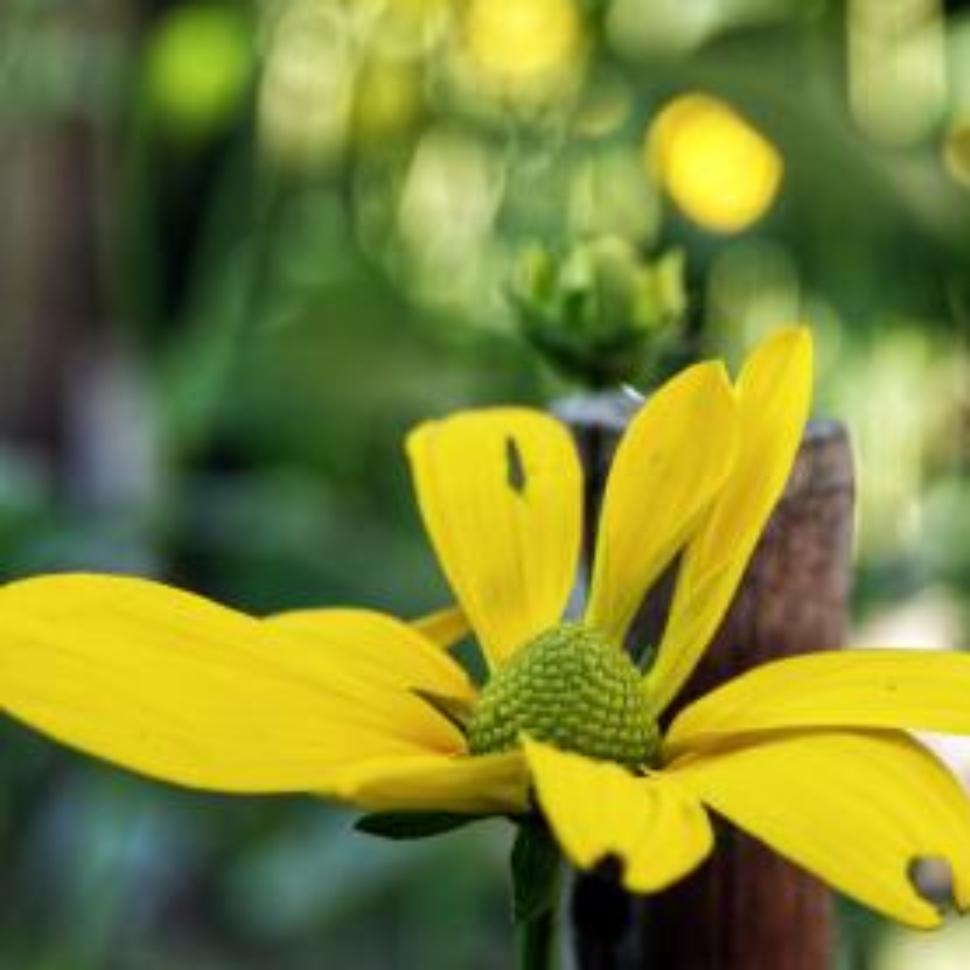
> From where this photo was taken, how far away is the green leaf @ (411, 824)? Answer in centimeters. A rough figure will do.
34 cm.
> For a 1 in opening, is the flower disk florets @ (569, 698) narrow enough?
Yep.
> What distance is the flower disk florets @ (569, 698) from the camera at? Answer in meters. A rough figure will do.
0.34 m.
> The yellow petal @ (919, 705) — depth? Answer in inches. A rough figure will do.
13 in.
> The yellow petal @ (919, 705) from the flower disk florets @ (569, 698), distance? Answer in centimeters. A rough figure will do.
3 cm.
